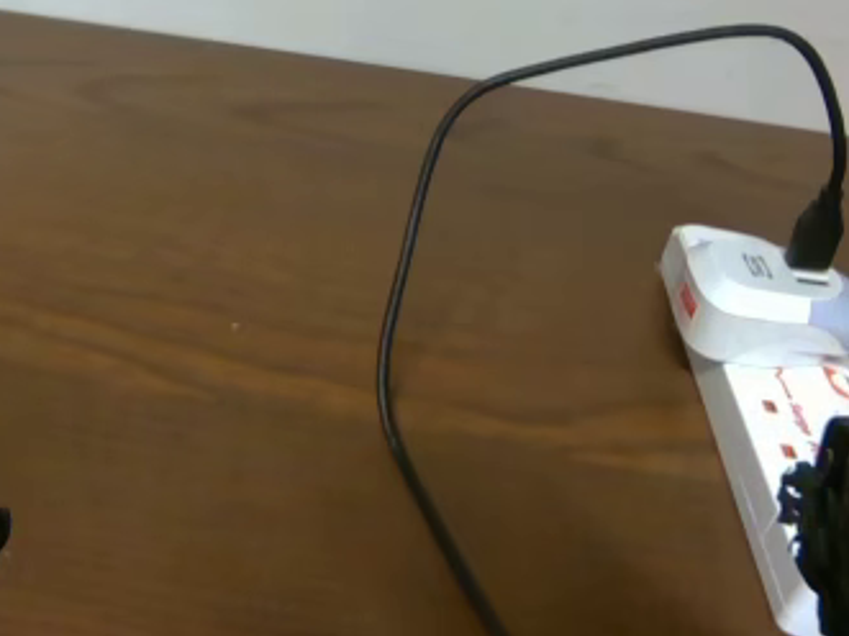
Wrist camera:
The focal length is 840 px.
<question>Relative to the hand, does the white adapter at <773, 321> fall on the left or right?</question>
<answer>Right</answer>
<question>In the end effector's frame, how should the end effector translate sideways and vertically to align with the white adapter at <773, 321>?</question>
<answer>Right 159 mm / down 107 mm</answer>
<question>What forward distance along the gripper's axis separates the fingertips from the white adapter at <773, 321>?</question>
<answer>Around 210 mm</answer>
